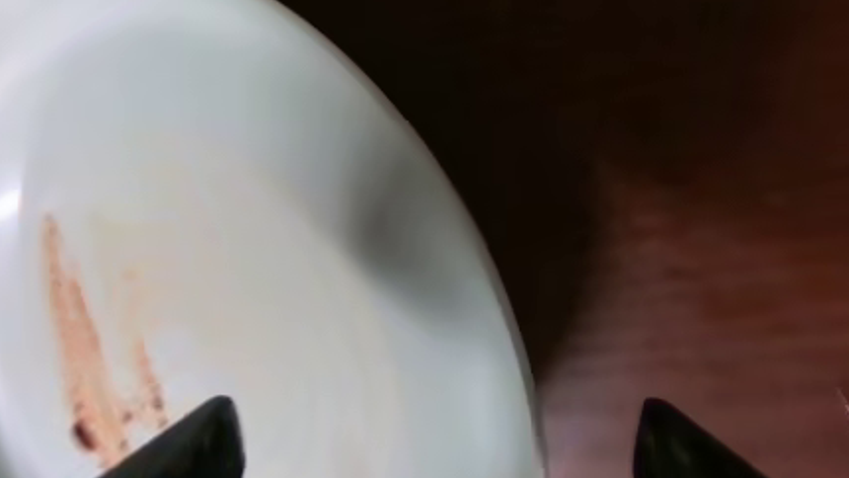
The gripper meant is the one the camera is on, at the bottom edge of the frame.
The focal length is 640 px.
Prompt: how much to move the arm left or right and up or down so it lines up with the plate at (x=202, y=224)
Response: 2 in left, 0 in up

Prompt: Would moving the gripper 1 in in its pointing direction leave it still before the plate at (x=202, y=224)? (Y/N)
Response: Y

